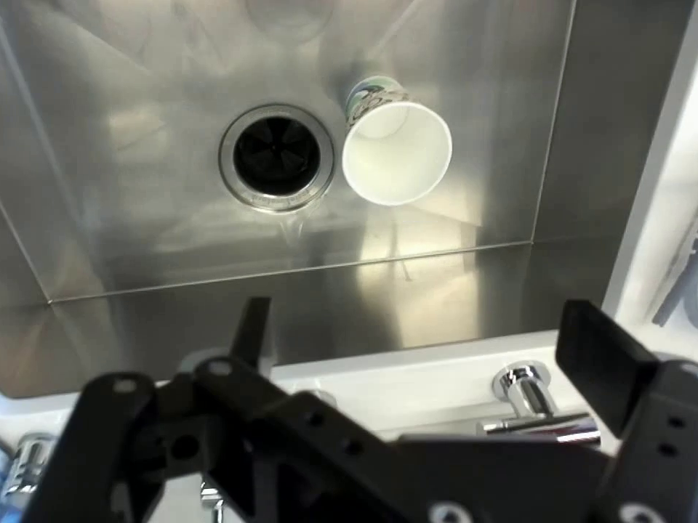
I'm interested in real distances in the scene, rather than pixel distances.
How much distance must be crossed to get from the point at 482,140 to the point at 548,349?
217mm

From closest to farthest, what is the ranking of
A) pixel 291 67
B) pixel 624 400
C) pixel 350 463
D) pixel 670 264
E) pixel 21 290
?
1. pixel 350 463
2. pixel 624 400
3. pixel 670 264
4. pixel 291 67
5. pixel 21 290

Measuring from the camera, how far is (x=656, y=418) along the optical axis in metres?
0.10

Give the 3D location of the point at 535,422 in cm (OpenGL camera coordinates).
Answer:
(16.0, -13.9, -47.1)

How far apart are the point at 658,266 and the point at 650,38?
17.4 cm

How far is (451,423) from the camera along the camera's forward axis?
0.55 meters

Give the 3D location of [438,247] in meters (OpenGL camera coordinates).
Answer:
(0.103, 0.017, -0.629)

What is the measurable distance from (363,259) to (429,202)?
0.10 m

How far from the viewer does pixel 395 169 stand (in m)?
0.44

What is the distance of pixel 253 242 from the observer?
0.59 metres

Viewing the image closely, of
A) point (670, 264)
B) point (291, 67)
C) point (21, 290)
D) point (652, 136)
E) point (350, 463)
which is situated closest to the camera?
point (350, 463)

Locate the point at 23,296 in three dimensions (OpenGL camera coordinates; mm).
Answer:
(-352, -38, -555)

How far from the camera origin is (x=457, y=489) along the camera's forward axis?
7.6cm

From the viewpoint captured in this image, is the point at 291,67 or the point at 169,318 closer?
the point at 291,67

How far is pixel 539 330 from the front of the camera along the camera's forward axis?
0.53 meters

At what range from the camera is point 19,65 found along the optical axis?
0.44 metres

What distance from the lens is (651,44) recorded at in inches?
15.87

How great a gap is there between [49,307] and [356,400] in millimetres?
369

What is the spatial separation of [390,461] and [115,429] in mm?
49

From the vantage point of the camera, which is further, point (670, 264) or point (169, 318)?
point (169, 318)

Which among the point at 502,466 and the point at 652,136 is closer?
the point at 502,466

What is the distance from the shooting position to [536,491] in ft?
0.28

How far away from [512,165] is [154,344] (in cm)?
42.2
